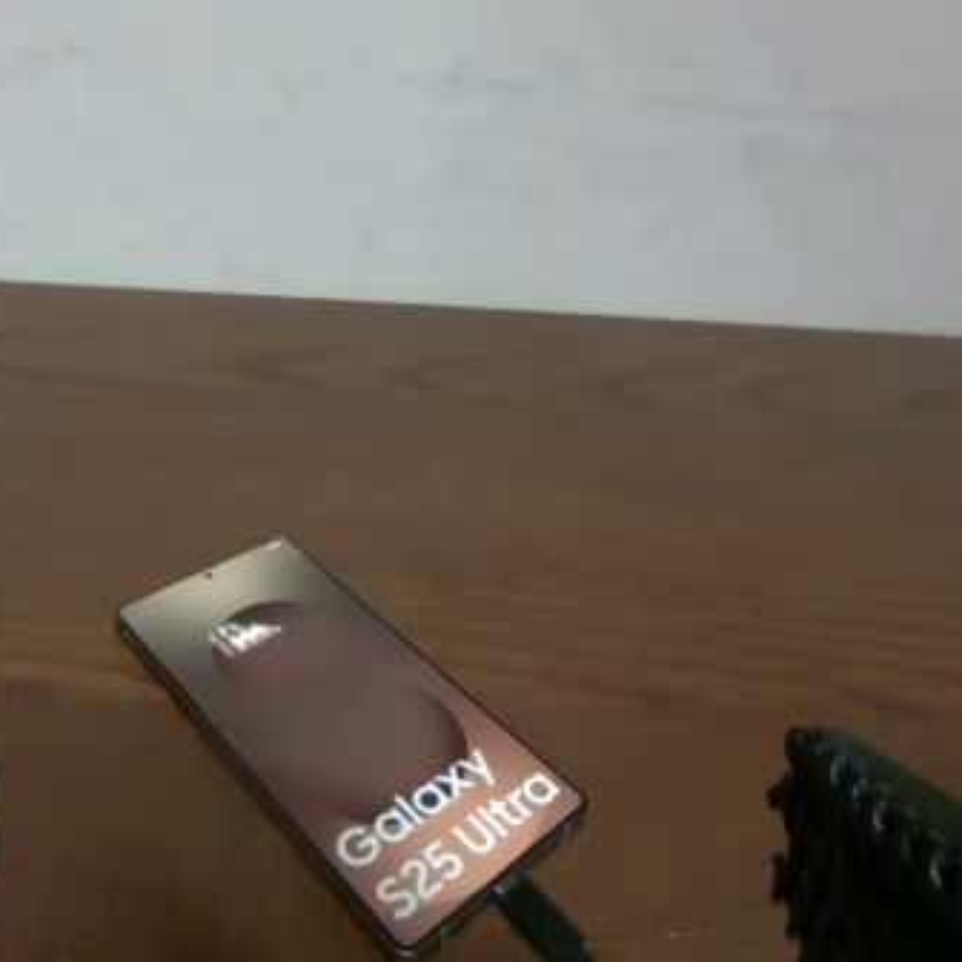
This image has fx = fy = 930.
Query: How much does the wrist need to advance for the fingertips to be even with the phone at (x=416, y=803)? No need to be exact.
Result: Roughly 13 centimeters.
